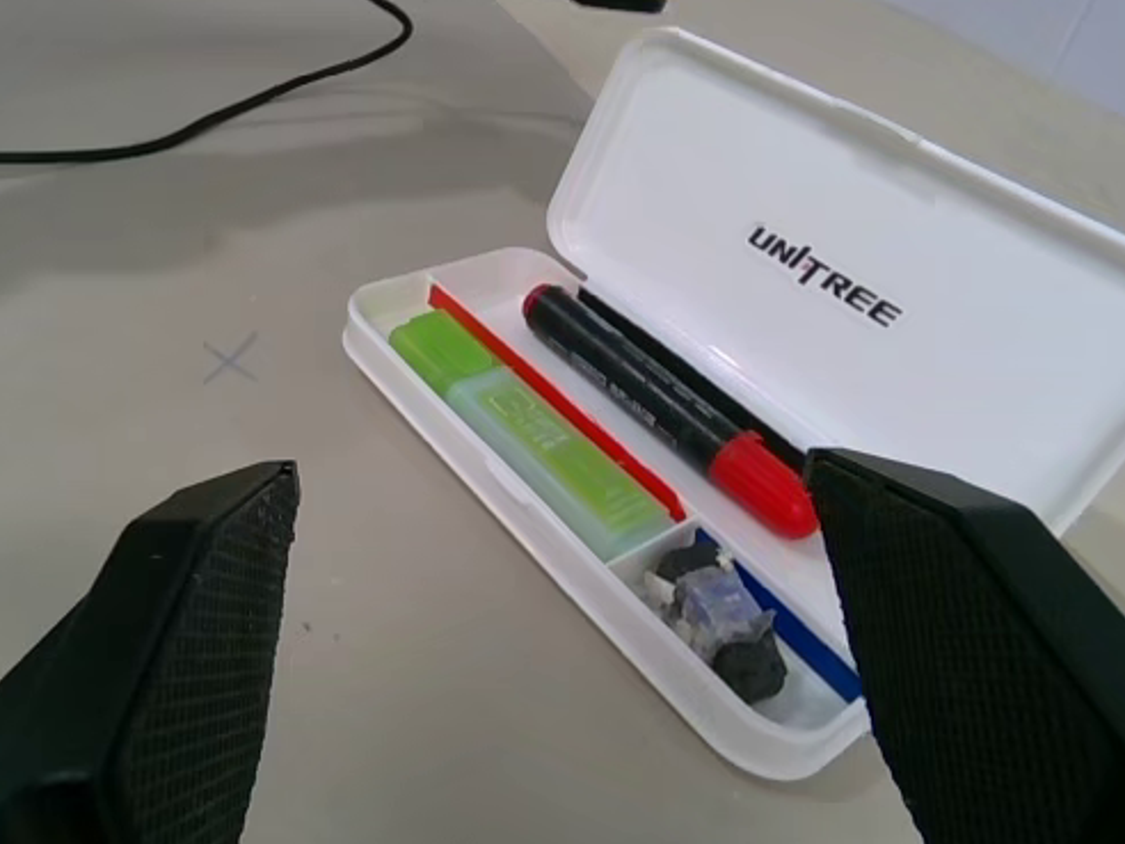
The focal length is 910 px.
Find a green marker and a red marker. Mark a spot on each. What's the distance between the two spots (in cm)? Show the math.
Green marker: at (584, 486), depth ≈ 25.2 cm
Red marker: at (732, 456), depth ≈ 27.2 cm
Difference in the image plane ≈ 4.8 cm
Depth difference = 27.2 - 25.2 = 2.0 cm
Distance = √(difference in the image plane² + depth difference²) = √(4.8² + 2.0²) = 5.2 cm
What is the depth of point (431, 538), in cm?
25.6
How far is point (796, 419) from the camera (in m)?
0.29
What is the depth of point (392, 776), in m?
0.20
